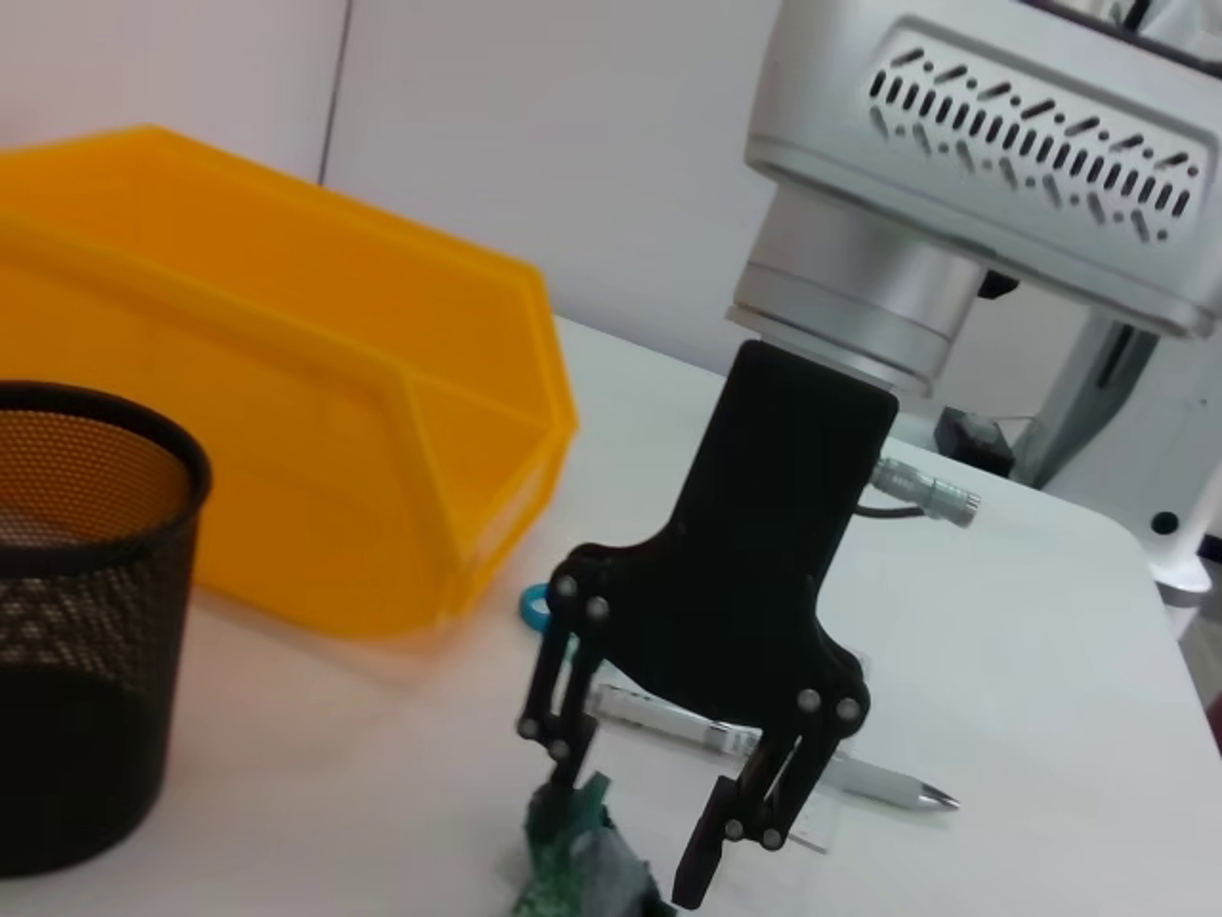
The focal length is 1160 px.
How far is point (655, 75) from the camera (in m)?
0.750
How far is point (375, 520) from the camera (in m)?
0.382
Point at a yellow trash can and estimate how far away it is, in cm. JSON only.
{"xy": [358, 362], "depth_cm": 35.5}
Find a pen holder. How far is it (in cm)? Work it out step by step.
Pixel: (104, 482)
Endpoints: (105, 396), (105, 849)
Size in pixels = 849 − 396 = 453 px
Real size ≈ 12.2 cm
Depth = focal length × real size / size in pixels = 1160 × 12.2 / 453 = 31.2 cm
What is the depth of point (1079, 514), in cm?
73.5
